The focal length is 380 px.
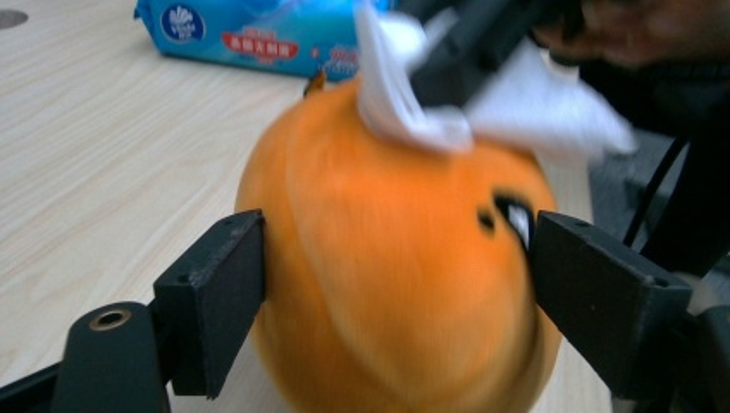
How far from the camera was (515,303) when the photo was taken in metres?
0.092

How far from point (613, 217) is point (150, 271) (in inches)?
54.34

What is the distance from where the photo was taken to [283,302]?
85 millimetres

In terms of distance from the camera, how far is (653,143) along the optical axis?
5.036 feet

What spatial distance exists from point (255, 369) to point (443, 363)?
3.84 inches

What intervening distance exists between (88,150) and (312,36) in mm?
173

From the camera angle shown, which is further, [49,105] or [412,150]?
[49,105]

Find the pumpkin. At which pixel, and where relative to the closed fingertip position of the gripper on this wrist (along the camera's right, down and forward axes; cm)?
(396,258), offset (-0.2, 0.5, -2.6)

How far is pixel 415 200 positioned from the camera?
9.3 centimetres

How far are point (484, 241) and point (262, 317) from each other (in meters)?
0.059

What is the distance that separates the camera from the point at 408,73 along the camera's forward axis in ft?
0.292

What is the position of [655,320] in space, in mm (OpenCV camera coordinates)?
(50, 20, 64)

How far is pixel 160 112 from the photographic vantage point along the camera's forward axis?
264 mm

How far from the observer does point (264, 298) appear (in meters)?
0.091

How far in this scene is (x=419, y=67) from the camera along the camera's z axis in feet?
0.294

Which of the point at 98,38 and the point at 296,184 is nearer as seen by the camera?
the point at 296,184

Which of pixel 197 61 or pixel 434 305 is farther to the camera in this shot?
pixel 197 61

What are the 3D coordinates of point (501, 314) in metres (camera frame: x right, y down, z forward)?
(0.034, 0.026, 0.092)
